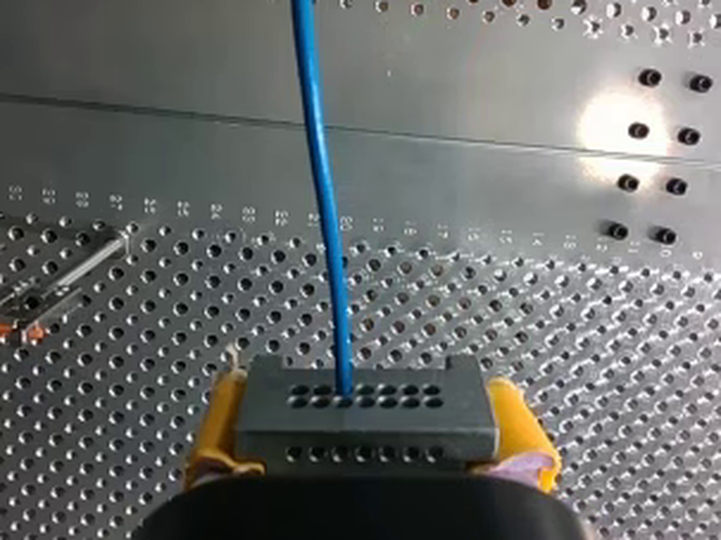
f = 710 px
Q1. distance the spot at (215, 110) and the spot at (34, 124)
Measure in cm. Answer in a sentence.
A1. The segment joining the spot at (215, 110) and the spot at (34, 124) has a length of 10.6 centimetres.

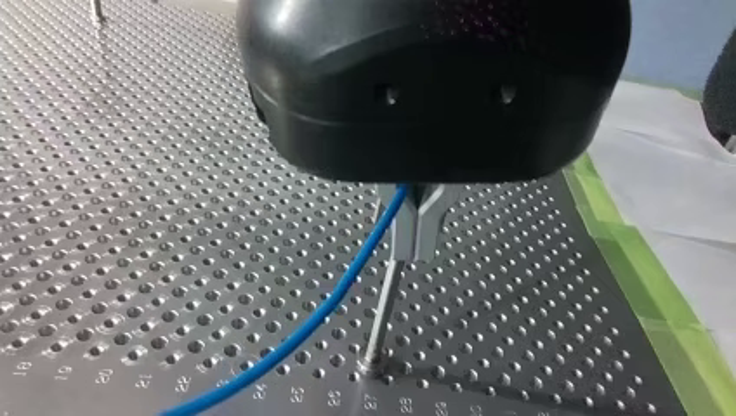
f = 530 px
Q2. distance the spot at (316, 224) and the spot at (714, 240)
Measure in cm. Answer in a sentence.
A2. The segment joining the spot at (316, 224) and the spot at (714, 240) has a length of 37.1 centimetres.

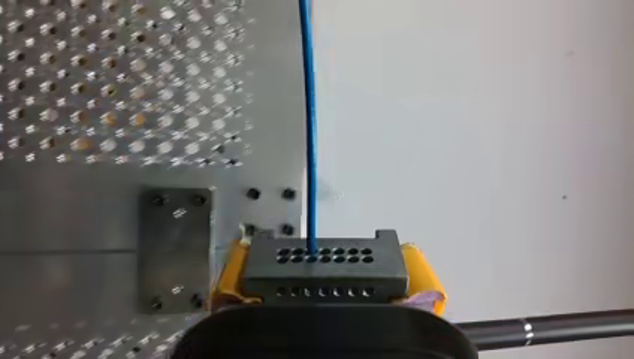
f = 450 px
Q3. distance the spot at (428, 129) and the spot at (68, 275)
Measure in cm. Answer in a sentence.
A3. The segment joining the spot at (428, 129) and the spot at (68, 275) has a length of 33.0 centimetres.

